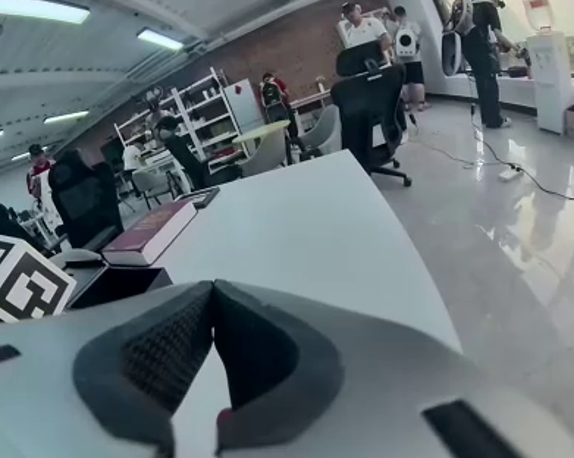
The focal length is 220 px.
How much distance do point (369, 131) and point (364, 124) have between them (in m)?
0.06

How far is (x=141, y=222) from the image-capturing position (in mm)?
479

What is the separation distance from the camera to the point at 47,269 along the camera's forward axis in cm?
11.6

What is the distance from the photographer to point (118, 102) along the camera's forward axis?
3.17 metres

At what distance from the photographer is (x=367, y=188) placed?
416mm

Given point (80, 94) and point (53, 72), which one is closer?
point (53, 72)

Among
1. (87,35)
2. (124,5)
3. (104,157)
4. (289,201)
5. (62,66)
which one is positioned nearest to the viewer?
(289,201)

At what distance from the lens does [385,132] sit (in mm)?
1446

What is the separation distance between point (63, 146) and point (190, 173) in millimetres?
4471

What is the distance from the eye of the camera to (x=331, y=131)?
1337 mm

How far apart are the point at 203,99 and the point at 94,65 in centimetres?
215.7

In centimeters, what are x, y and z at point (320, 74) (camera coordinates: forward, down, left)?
(364.9, -282.5, -81.3)

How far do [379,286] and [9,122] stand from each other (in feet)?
17.85

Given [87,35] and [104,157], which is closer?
[87,35]

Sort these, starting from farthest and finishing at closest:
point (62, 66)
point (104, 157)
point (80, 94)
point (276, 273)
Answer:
point (104, 157) → point (80, 94) → point (62, 66) → point (276, 273)

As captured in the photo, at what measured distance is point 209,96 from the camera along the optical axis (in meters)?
3.50

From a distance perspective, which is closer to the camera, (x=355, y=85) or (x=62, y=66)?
(x=355, y=85)

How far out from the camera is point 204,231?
17.93 inches

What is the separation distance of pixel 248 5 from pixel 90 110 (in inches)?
157.34

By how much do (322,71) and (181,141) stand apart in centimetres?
349.7

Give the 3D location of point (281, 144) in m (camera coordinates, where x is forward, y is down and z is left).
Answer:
(1.503, -0.585, 0.021)

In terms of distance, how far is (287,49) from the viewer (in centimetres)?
337.2

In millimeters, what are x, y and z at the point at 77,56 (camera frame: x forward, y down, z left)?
(1535, -2367, 2846)
